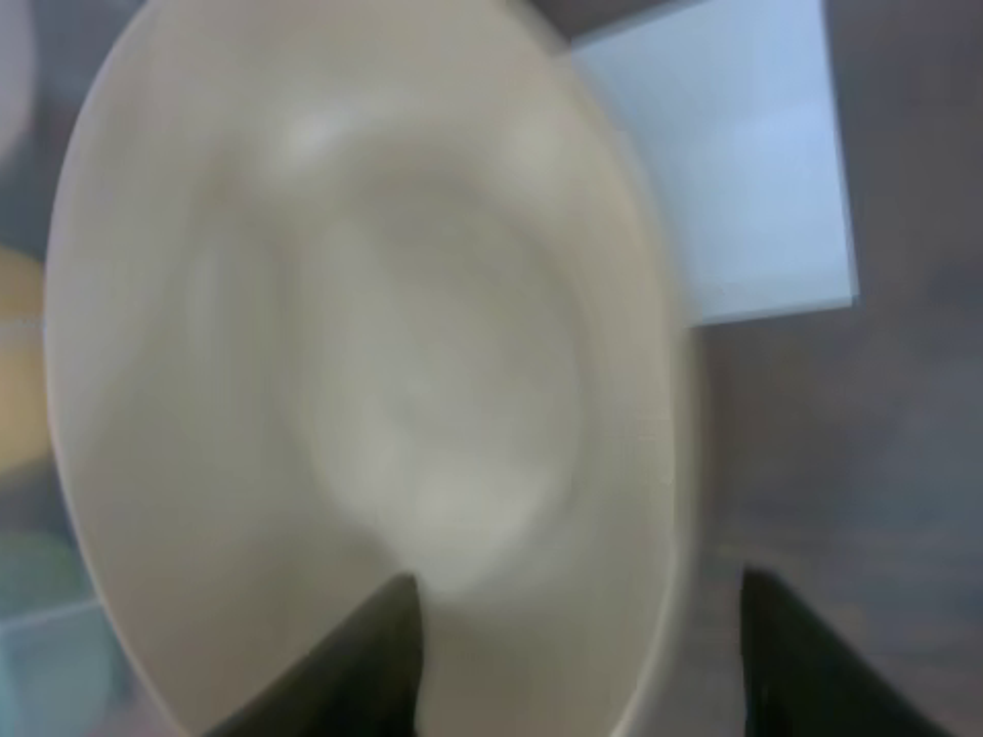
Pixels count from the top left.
(1) Euclidean distance, fingertips → the white bowl seen at [369, 338]?
a. 133 millimeters b. 219 millimeters
Solution: a
